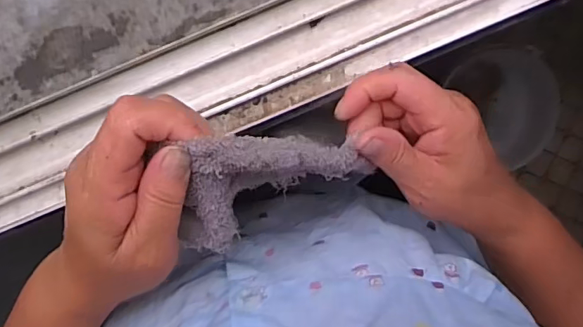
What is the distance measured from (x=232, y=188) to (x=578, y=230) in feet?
4.546

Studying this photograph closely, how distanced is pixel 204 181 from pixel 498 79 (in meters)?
1.040

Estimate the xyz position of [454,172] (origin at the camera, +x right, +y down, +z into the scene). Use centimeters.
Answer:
(9.4, 0.6, 29.7)

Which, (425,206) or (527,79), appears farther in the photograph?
(527,79)

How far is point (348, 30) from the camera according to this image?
1.092ft

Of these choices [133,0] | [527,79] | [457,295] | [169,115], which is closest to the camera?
[169,115]

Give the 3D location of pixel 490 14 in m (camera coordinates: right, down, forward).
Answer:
(0.129, -0.097, 0.338)

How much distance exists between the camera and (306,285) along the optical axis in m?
0.298

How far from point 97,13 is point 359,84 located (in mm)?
174

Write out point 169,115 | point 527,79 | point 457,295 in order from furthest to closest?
1. point 527,79
2. point 457,295
3. point 169,115

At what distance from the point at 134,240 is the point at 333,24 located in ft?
0.625

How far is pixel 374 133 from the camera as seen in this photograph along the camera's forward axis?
282 mm

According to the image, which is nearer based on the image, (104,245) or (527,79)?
(104,245)

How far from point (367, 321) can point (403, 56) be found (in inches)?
6.79

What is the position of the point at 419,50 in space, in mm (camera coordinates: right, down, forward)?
(84, -74, 338)

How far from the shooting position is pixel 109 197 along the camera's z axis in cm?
22.2

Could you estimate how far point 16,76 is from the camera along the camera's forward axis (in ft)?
1.044

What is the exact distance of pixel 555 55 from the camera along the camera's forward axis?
137.6 cm

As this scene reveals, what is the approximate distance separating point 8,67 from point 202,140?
0.577 feet

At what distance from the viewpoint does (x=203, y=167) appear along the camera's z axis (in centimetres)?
23.1

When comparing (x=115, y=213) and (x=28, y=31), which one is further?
(x=28, y=31)

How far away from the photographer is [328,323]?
27.5 cm

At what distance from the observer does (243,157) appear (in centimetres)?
23.7
